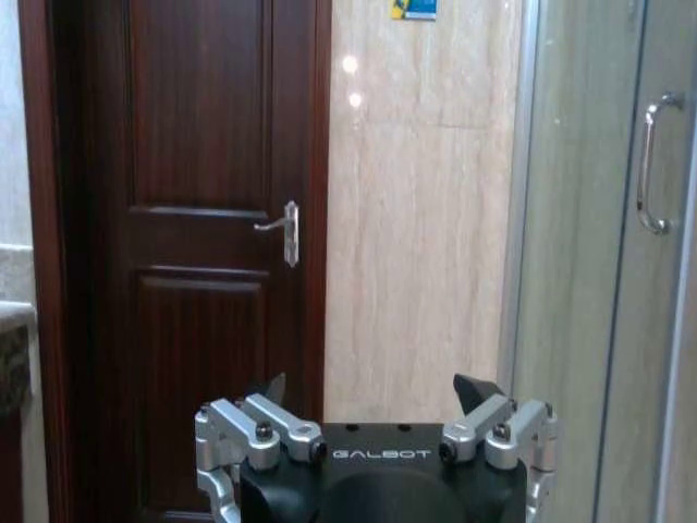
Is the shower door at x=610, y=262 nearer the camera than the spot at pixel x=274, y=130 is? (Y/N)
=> Y.
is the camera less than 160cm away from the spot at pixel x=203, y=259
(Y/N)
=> Y.
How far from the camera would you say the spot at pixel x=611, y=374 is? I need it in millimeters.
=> About 621mm.
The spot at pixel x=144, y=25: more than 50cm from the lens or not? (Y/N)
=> Y.
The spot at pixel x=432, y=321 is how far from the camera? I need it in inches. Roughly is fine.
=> 40in from the camera.
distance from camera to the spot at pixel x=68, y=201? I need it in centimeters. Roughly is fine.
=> Depth: 102cm.
